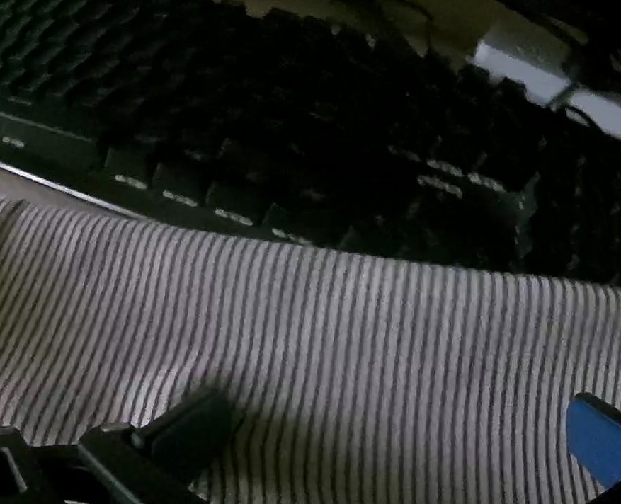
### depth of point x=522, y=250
It's roughly 18.2 centimetres from the lens.

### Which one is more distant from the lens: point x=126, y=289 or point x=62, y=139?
Point x=62, y=139 is further.

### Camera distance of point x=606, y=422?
Estimated at 10.7 centimetres.

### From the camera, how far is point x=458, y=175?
Somewhere near 19.9 centimetres.

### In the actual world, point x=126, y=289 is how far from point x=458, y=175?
That's roughly 12.8 centimetres.

